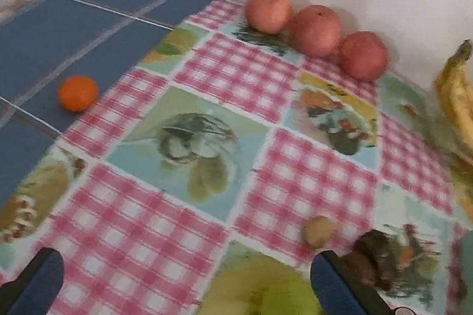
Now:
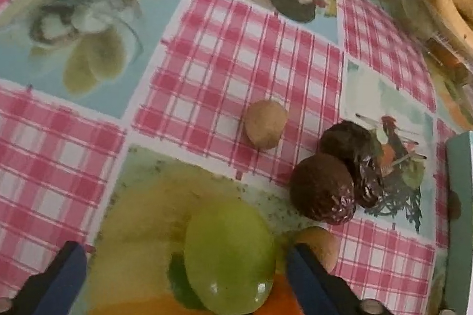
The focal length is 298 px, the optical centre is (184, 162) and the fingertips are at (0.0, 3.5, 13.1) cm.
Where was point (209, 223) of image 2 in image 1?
[279, 290]
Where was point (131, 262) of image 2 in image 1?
[224, 314]
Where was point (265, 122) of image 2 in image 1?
[318, 231]
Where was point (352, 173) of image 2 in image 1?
[374, 266]
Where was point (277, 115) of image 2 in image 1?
[326, 226]
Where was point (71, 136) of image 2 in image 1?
[192, 229]
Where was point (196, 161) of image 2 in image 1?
[272, 254]
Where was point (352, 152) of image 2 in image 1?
[373, 251]
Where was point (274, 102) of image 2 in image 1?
[324, 217]
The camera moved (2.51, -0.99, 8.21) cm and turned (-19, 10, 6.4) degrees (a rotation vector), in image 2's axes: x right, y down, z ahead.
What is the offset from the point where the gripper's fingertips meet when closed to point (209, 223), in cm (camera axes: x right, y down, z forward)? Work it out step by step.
In image 1: (279, 290)
Lens distortion: too large to triangulate
Depth by eye ≈ 11.5 cm
Right of the camera = (x - centre x) × depth / focal length = (209 - 184) × 11.5 / 298 = 1.0 cm
Down from the camera = (y - centre y) × depth / focal length = (223 - 162) × 11.5 / 298 = 2.4 cm
Offset = (right, down, depth) - fingertips = (1.0, 2.4, 11.5) - (0.0, 3.5, 13.1) = (1.0, -1.1, -1.6) cm
If I closed now, would that point be between the fingertips? maybe
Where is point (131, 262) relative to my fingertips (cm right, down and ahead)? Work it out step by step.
In image 1: (224, 314)
Lens distortion: too large to triangulate
Depth by eye ≈ 13.2 cm
Right of the camera ≈ -2.5 cm
Down from the camera ≈ 4.7 cm
Offset = (right, down, depth) - fingertips = (-2.5, 4.7, 13.2) - (0.0, 3.5, 13.1) = (-2.5, 1.2, 0.1) cm
If I closed now, would that point be between the fingertips? maybe
